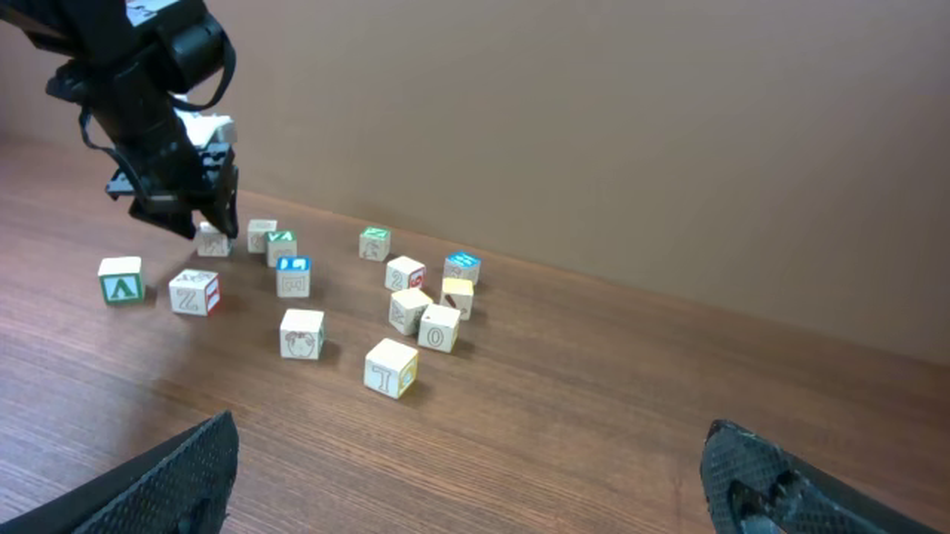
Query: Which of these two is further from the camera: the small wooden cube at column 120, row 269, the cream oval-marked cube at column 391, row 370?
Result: The small wooden cube.
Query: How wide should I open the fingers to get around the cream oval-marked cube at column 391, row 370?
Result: 40 mm.
